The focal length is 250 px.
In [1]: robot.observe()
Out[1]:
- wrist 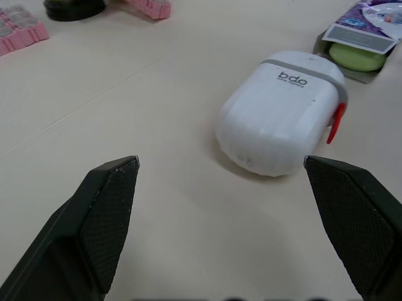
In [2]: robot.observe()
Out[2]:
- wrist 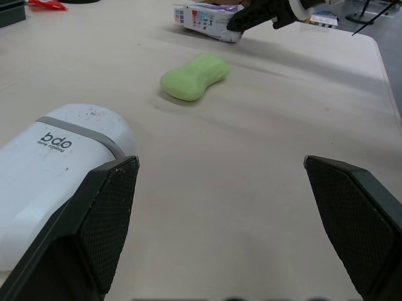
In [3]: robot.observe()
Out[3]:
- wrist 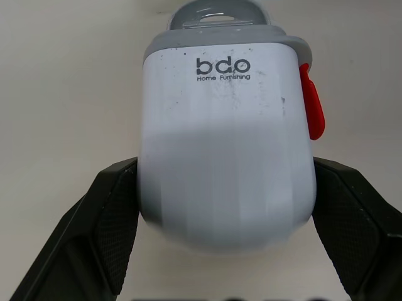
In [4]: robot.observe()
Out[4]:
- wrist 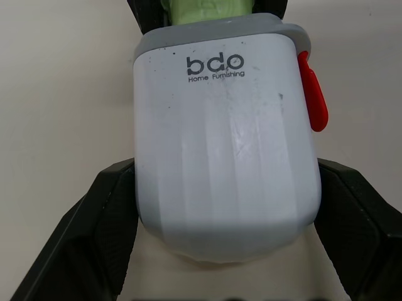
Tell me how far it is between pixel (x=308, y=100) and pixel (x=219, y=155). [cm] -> 4.9
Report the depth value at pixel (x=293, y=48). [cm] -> 8.8
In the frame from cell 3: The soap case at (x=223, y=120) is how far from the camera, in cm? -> 8.0
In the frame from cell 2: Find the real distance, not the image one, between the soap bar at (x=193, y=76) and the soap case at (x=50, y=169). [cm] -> 17.1
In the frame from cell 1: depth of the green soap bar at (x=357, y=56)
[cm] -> 22.3
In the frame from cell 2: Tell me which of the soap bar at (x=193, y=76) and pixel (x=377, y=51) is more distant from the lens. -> pixel (x=377, y=51)
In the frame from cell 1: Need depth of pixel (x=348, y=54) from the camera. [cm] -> 22.6
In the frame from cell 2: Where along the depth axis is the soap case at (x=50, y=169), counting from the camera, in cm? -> 12.7
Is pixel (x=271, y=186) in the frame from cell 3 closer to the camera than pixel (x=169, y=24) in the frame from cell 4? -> Yes
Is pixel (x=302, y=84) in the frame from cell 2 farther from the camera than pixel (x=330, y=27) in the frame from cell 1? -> Yes
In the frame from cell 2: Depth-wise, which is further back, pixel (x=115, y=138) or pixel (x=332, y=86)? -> pixel (x=332, y=86)
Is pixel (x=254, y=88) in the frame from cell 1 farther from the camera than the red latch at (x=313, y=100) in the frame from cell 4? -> Yes
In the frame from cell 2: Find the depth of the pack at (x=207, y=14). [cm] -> 38.0
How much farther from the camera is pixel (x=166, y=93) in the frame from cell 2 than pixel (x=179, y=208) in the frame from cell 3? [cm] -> 19.9
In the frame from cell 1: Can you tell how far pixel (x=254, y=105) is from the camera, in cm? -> 15.0
